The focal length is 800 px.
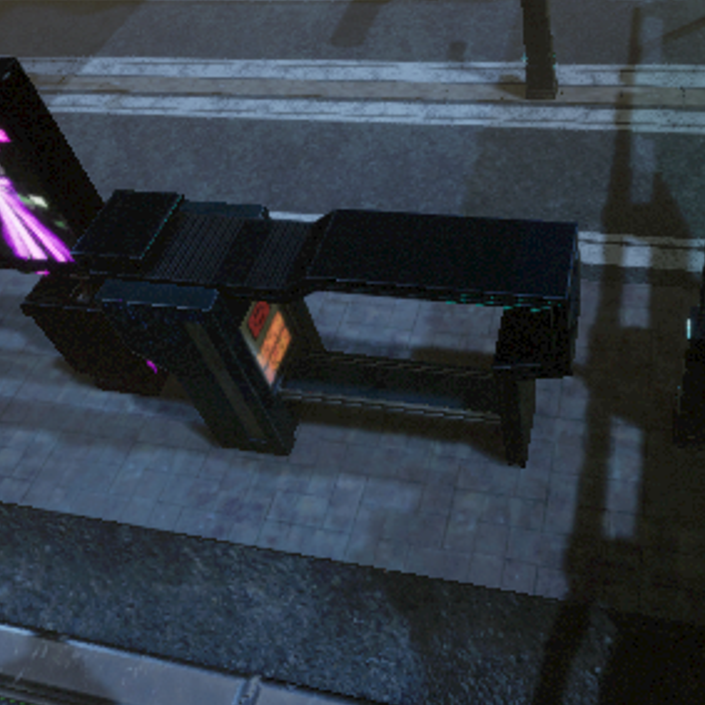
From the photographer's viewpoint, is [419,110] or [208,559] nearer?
[208,559]

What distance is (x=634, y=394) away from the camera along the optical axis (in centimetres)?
1152

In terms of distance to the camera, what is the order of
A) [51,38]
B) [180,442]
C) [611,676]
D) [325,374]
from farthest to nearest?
[51,38]
[180,442]
[325,374]
[611,676]

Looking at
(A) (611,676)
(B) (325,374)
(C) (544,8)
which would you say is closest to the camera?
(A) (611,676)

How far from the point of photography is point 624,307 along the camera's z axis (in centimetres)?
1238

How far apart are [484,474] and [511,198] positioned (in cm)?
541

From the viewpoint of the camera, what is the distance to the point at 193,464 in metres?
12.7

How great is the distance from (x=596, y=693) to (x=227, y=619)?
4.94 m

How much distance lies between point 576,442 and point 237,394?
469 centimetres

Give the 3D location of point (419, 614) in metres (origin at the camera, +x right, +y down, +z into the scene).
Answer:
(0.95, 3.22, 11.17)

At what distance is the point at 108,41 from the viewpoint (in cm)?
2089

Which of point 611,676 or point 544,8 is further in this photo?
point 544,8

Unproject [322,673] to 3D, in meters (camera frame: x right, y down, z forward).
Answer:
(-0.27, 3.98, 11.59)

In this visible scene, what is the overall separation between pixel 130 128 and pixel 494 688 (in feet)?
44.6

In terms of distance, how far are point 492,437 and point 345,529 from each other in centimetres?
234

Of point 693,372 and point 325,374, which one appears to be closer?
point 693,372

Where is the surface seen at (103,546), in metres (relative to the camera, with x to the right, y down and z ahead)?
(-3.42, 2.57, 12.77)

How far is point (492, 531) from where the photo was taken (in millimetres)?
10971

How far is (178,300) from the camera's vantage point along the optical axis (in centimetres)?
986

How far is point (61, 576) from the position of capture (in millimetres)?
13084

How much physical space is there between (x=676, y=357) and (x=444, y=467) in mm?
3791

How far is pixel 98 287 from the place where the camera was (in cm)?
1130

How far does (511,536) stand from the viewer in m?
10.9
